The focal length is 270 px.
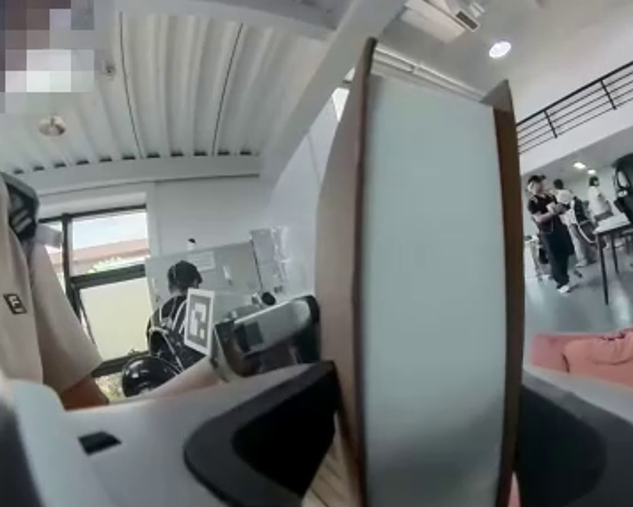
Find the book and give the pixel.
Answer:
[424, 319]

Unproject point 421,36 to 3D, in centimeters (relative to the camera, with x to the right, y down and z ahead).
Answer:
(172.1, -428.6, 400.1)

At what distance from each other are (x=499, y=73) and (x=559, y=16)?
2.027 meters

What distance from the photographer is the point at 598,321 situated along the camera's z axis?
141.5 centimetres

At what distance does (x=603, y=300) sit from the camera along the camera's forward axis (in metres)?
1.642

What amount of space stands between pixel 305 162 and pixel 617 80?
6.407 metres

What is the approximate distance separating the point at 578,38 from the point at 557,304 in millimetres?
5820

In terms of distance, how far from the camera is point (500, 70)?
14.863 feet

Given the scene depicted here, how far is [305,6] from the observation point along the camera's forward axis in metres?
1.277

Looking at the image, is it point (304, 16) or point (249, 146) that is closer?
point (304, 16)

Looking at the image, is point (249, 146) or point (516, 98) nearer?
point (249, 146)

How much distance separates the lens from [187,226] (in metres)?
2.702

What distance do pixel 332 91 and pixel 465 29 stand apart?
184.28 inches

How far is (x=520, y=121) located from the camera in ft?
15.165

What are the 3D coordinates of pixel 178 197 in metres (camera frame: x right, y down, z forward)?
(-1.414, -0.529, 2.729)

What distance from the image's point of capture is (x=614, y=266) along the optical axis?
205.5 centimetres

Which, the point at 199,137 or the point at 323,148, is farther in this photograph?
the point at 323,148

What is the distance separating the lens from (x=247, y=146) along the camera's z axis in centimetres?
283.5
